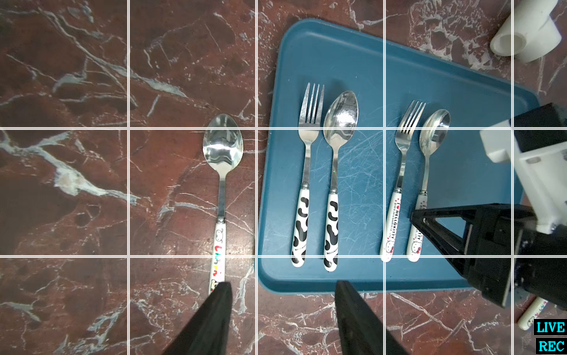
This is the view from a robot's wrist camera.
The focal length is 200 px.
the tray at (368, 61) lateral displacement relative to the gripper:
9 cm right.
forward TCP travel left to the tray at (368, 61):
19 cm.
